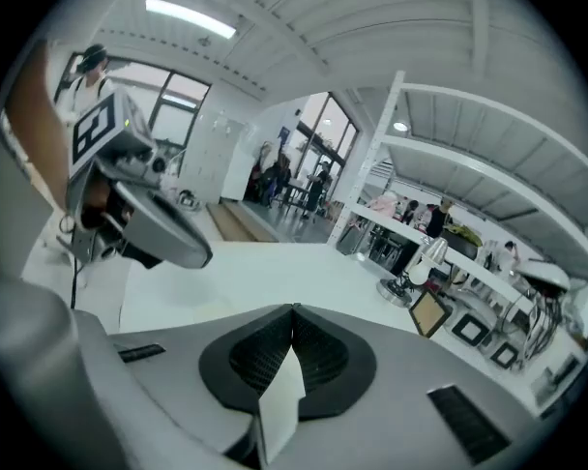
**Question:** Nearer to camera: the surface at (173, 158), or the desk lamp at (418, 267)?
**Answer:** the desk lamp at (418, 267)

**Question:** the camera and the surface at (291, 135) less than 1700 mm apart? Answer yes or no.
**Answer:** no

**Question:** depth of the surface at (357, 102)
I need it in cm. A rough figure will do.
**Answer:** 369 cm

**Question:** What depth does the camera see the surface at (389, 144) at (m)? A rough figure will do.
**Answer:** 0.61 m

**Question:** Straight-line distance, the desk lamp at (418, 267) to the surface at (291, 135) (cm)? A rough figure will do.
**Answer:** 425 cm

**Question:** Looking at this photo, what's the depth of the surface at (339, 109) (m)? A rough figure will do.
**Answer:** 4.00 m

